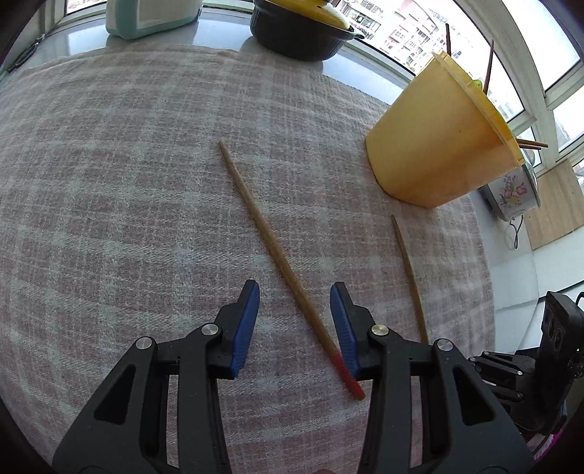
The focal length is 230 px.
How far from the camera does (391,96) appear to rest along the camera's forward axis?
348 millimetres

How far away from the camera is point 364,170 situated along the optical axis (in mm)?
214

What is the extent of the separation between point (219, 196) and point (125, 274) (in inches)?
3.17

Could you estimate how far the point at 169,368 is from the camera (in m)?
0.061

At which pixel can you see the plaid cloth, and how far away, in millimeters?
(109, 182), 114 millimeters

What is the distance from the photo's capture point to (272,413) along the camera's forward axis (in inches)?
4.16

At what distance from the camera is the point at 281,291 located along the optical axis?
140 mm

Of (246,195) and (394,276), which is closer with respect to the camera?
(246,195)

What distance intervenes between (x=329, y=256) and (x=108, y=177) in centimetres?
17.1

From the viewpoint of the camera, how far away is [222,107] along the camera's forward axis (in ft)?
0.565

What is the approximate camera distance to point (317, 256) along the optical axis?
0.521ft

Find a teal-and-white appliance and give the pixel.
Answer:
(153, 14)

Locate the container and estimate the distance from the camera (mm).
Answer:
(438, 145), 145 mm

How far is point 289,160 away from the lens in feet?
0.589

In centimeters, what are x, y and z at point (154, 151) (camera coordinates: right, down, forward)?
(-10.1, -5.8, 13.5)

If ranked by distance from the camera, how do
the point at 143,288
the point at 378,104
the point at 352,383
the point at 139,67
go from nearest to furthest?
the point at 143,288 → the point at 352,383 → the point at 139,67 → the point at 378,104

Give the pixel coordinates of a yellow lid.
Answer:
(312, 10)

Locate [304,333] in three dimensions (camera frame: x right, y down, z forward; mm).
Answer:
(8, 67, 135)

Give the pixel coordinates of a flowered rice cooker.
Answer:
[511, 190]

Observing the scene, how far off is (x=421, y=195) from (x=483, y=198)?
1.237 feet

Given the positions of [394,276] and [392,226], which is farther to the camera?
[392,226]

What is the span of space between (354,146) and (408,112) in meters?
0.073
